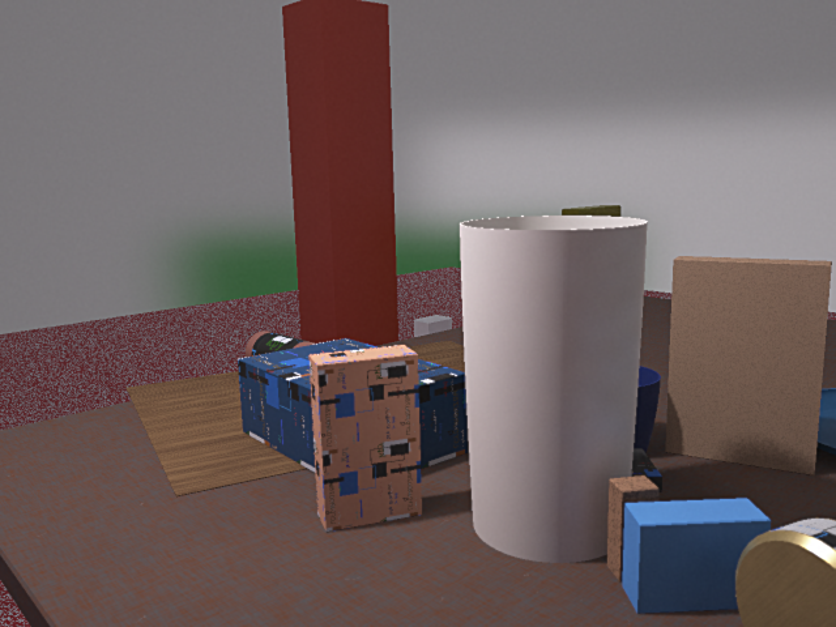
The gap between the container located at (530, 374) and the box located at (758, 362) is 12.2 cm.
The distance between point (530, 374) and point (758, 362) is 26.5 cm.
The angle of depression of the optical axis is 11°.
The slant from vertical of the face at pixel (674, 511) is 90°.
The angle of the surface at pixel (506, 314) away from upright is 1°.
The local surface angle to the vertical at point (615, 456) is 2°.
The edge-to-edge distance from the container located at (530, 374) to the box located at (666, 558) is 3.4 cm.
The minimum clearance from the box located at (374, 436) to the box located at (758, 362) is 24.6 cm.
